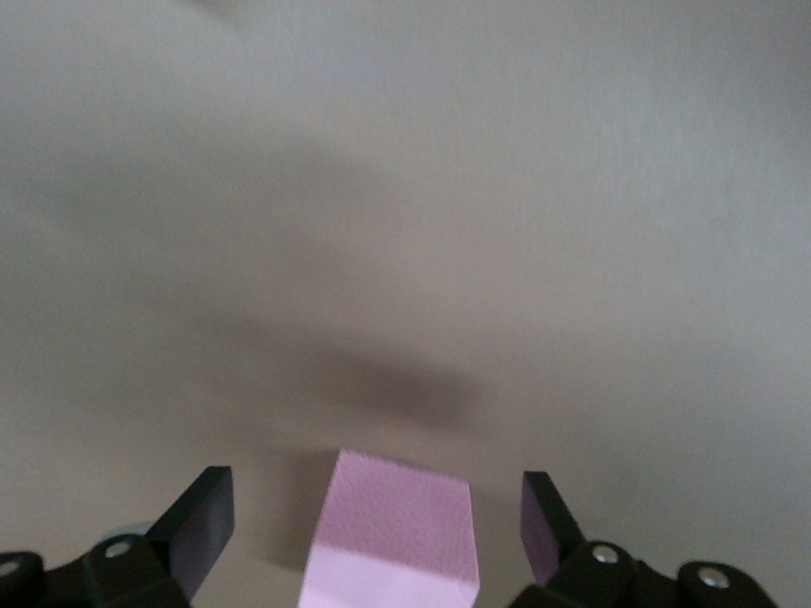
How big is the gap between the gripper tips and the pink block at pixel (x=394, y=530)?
0.024m

